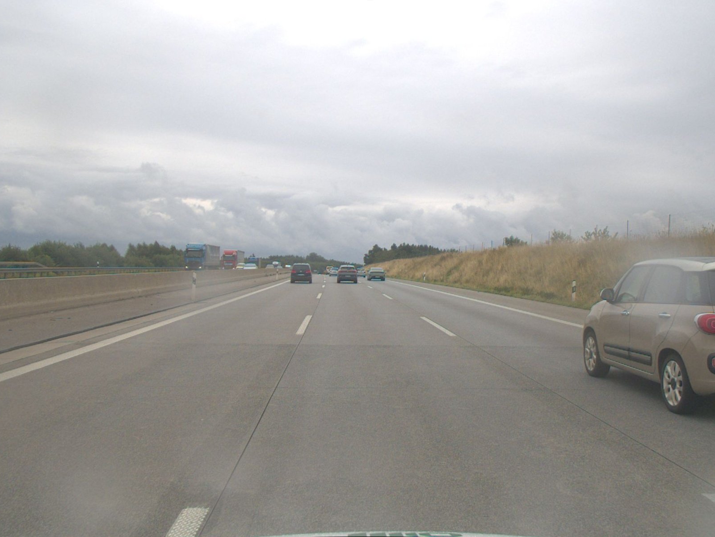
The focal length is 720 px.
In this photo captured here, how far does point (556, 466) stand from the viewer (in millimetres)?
5589

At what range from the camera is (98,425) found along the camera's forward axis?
6.92 metres

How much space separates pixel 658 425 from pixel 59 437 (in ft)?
18.5

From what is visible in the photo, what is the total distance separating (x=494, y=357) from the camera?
12.3m

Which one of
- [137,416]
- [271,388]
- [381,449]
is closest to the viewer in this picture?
[381,449]

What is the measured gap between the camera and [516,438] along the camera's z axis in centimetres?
650

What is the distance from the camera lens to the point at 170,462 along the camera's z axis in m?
5.62

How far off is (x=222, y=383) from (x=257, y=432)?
2765mm

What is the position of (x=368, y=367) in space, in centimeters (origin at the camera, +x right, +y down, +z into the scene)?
(18, 146, 1121)

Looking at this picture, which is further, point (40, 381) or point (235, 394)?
point (40, 381)

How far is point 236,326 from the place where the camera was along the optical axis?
17866 mm

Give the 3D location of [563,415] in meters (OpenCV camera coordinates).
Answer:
(2.16, 1.47, 7.54)

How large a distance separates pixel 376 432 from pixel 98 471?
248 centimetres

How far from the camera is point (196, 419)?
7.20 meters

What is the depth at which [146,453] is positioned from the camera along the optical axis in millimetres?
5859

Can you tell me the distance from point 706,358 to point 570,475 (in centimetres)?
268

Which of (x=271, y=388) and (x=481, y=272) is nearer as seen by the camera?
(x=271, y=388)

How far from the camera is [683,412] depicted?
25.6 feet

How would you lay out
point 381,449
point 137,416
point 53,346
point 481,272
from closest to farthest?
point 381,449
point 137,416
point 53,346
point 481,272

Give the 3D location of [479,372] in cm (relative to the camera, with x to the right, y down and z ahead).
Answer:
(178, 145, 1049)

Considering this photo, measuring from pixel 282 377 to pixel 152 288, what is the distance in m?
22.5

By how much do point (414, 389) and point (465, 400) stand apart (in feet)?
2.82

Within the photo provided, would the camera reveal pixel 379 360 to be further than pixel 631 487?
Yes
